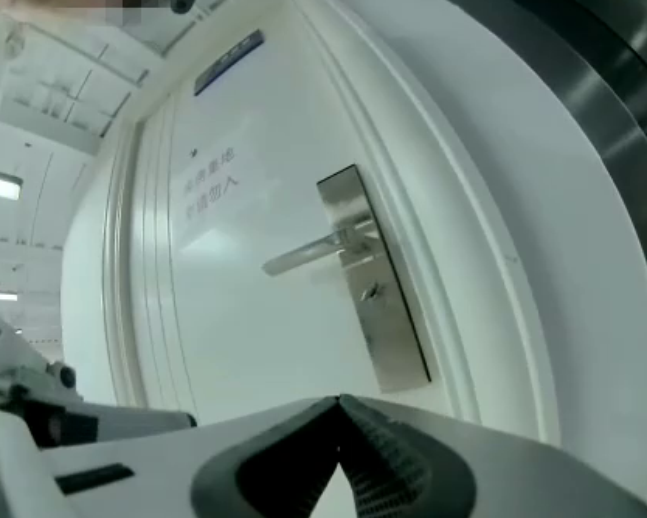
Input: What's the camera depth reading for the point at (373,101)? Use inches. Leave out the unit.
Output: 12.6
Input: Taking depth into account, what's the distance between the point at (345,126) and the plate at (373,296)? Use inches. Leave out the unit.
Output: 11.6
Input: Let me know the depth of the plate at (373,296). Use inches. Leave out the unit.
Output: 11.9
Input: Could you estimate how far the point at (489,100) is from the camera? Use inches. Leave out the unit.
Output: 9.9
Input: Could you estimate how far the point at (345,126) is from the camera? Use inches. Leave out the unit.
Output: 15.1
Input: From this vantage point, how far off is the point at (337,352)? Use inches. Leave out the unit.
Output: 12.6
